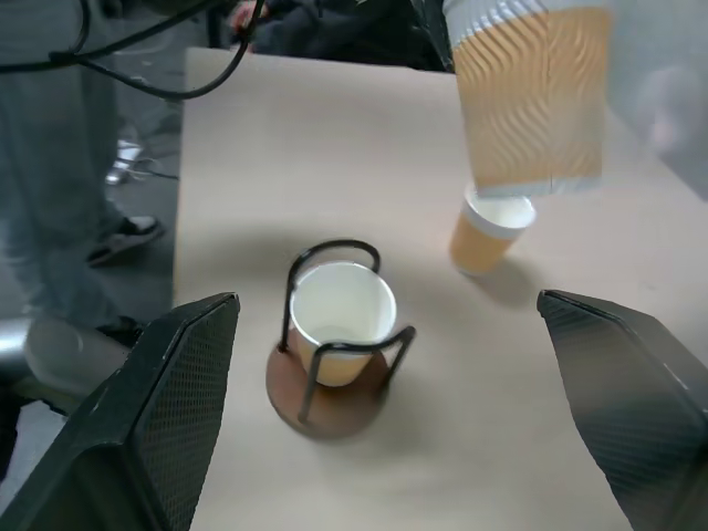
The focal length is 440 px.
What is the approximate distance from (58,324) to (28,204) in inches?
18.21

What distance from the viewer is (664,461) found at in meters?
0.06

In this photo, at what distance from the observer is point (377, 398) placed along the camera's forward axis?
0.35m

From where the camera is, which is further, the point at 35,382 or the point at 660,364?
the point at 35,382

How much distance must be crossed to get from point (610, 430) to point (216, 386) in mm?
73

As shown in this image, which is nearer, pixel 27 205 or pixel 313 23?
pixel 27 205

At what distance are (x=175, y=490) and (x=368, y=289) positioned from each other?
0.852 feet

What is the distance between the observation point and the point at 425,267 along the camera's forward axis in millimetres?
466

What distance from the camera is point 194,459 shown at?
7.3 centimetres

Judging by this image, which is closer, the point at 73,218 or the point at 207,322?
the point at 207,322

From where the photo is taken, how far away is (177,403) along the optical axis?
0.07 metres

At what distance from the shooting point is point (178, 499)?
0.07m

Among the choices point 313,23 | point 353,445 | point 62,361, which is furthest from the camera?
point 313,23

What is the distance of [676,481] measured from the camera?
6.2 cm

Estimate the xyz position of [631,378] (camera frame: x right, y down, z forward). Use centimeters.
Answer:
(4.7, 1.9, 7.1)

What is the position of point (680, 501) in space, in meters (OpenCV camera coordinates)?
(0.048, 0.034, 0.062)

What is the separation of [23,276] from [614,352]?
1.06 m

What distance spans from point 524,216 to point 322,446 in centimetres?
28.4

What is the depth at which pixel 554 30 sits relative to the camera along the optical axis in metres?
0.15

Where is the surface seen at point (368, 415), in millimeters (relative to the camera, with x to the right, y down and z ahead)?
(16, 118, 343)

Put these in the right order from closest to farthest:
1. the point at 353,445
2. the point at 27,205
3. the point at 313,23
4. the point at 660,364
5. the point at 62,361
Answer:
the point at 660,364, the point at 353,445, the point at 62,361, the point at 27,205, the point at 313,23

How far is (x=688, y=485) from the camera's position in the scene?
6.1 centimetres

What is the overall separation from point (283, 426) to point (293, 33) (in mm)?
938
